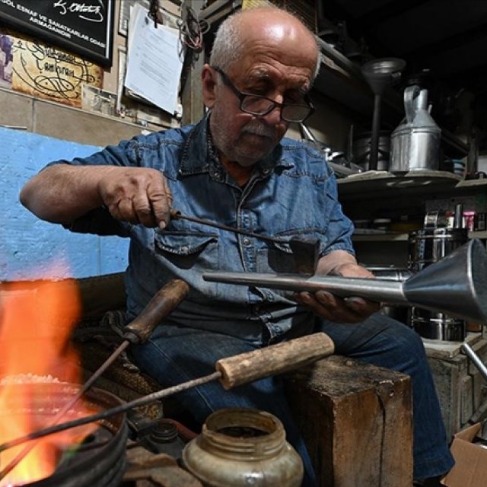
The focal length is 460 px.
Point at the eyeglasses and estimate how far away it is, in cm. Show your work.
Location: (268, 103)
Endpoints: (214, 69), (307, 117)
Size in the image = sqrt((307 - 214)^2 + (117 - 69)^2) = 105 px
Actual size ≈ 16.9 cm
Distance = focal length * actual size / size in the image = 460 * 16.9 / 105 = 74.0 cm
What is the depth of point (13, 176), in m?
0.950
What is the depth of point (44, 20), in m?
0.974
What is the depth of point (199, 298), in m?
0.733
